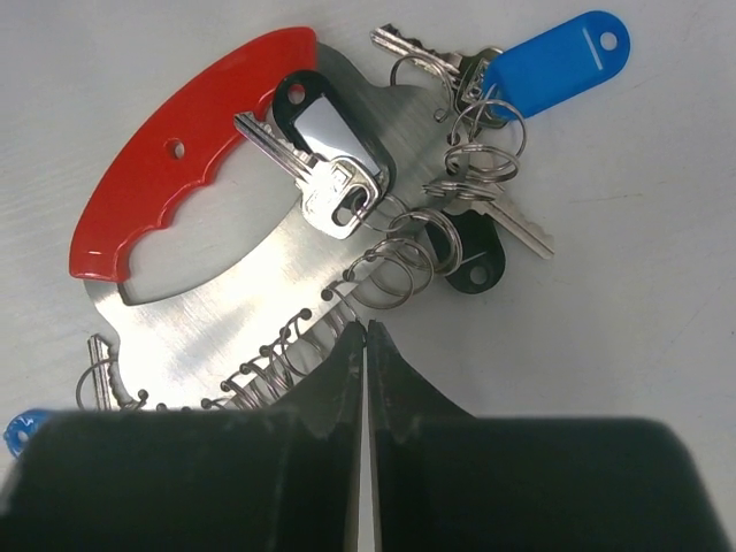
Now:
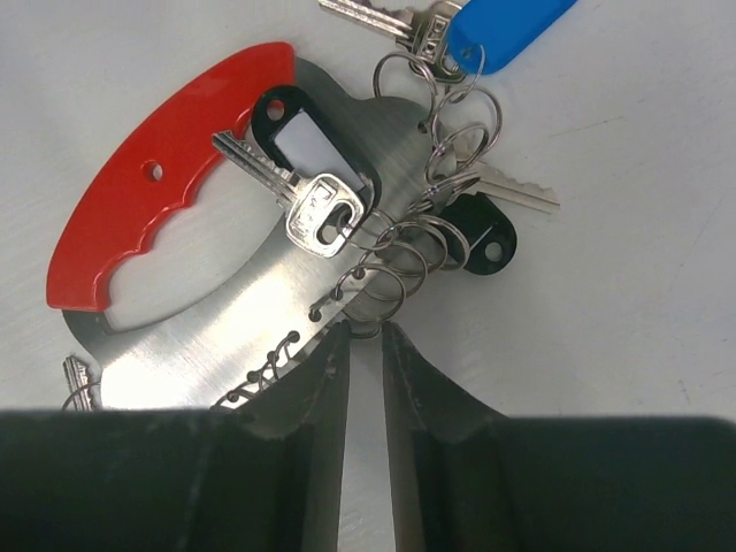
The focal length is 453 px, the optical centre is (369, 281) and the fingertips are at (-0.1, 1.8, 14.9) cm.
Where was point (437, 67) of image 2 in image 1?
[477, 110]
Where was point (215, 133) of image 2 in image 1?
[237, 114]
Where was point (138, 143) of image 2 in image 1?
[163, 119]
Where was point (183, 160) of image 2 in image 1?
[205, 139]
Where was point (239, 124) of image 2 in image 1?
[261, 106]
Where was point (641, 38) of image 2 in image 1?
[671, 123]
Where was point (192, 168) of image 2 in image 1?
[214, 147]
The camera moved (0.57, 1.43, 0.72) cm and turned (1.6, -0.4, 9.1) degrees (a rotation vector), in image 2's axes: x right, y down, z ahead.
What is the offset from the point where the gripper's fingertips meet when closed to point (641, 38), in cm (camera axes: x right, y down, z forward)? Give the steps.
Same point in image 1: (671, 123)
Lens distortion: small
Without the rotation = (671, 123) rotated by (-1.6, 0.4, -9.1) degrees = (645, 91)
Disparity in y = 91 - 38 = 53 px
Pixels from centre = 91 - 281 = -190 px
Depth = (focal length * move down - pixels from centre * move ahead) / disparity = (453 * 1.43 - (-190) * 0.72) / 53 = (647.79 - (-136.8)) / 53 = 784.59 / 53 = 14.8 cm
Right of the camera ~ 9.0 cm
Down from the camera ~ -8.1 cm
Offset = (right, down, depth) - fingertips = (9.0, -8.1, 14.8) - (-0.1, 1.8, 14.9) = (9.1, -9.9, -0.1) cm
Is that point where the fingertips would close? no
